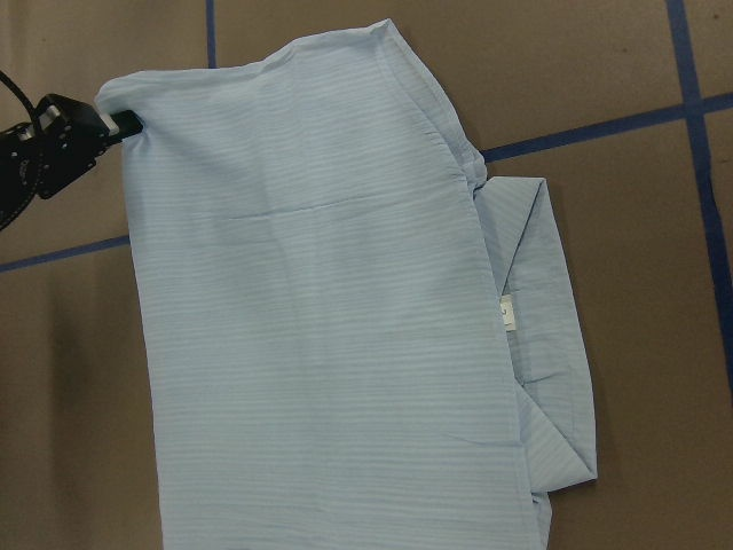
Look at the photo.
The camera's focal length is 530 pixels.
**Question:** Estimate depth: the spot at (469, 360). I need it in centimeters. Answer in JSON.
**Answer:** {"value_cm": 38.2}

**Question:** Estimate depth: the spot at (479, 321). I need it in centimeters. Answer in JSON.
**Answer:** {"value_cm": 38.2}

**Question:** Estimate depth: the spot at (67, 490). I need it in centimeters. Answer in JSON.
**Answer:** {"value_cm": 55.8}

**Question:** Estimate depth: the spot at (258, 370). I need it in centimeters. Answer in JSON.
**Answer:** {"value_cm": 46.4}

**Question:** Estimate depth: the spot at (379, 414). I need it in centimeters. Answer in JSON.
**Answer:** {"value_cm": 41.1}

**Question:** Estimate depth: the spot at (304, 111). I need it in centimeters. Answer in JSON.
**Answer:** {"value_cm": 46.9}

